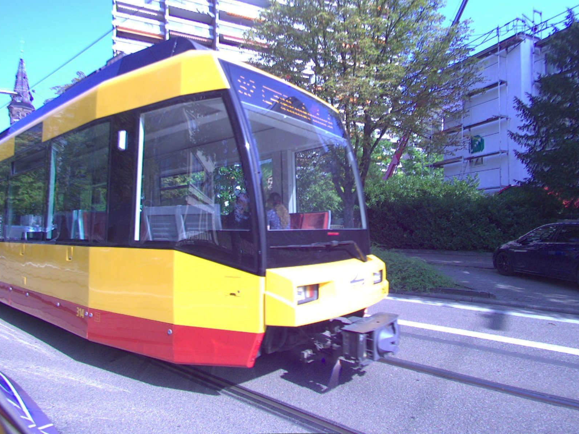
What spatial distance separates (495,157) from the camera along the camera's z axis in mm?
21579

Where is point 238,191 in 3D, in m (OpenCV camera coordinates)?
(-0.39, -0.19, 2.75)

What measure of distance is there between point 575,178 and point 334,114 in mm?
12117

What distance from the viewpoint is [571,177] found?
11.1 m

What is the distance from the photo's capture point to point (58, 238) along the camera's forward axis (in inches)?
184

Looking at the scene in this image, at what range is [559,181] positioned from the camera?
35.7ft

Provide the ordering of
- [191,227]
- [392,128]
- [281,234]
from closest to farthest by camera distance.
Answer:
1. [281,234]
2. [191,227]
3. [392,128]

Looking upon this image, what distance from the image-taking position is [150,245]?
358cm

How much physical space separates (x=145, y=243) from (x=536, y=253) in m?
8.61

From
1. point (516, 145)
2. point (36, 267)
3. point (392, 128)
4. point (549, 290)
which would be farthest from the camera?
point (516, 145)

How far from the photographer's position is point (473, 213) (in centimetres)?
1349

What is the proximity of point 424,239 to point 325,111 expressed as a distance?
124cm

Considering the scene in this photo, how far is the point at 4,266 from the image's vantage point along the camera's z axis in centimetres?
573

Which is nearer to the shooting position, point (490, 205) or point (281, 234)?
point (281, 234)

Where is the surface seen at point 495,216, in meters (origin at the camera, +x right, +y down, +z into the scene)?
(7.65, 0.00, 13.15)

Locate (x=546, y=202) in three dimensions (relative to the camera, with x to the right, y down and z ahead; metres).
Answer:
(8.64, -0.47, 11.84)

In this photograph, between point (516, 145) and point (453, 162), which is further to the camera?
point (453, 162)

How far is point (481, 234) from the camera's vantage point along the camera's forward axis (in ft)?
43.6

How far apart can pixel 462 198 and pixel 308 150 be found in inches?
548

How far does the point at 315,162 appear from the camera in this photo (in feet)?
16.0

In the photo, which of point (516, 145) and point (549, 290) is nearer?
point (549, 290)

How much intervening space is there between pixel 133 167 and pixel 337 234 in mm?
6703

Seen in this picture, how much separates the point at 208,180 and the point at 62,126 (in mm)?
2838
